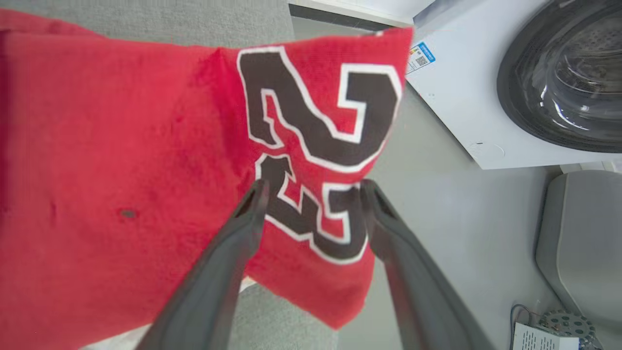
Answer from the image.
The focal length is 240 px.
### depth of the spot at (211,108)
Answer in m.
0.164m.

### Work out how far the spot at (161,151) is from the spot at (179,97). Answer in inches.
1.4in.

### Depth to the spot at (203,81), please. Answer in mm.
161mm.

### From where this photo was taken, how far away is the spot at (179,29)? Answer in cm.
15.2cm.

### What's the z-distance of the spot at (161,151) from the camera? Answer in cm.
15.1cm.

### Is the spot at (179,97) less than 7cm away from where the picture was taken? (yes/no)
No.

